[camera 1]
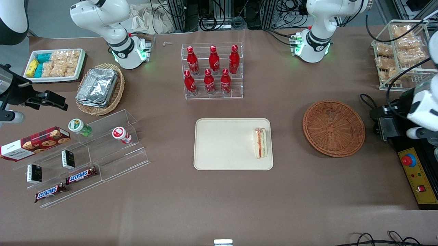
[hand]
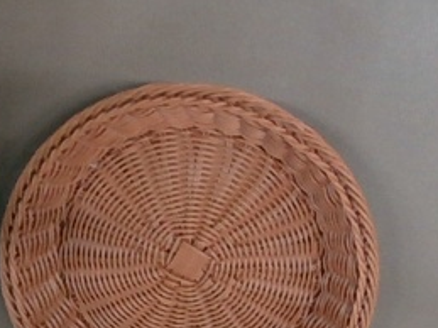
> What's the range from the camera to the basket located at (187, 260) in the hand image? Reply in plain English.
Looks like 21.4 inches.
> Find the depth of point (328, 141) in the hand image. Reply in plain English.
Looks like 21.0 inches.
